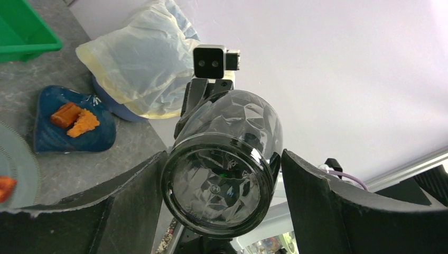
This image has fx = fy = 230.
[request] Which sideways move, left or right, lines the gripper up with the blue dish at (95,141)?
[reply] left
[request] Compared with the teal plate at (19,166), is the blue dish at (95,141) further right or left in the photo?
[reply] right
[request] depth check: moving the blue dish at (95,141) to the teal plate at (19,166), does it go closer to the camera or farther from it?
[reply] closer
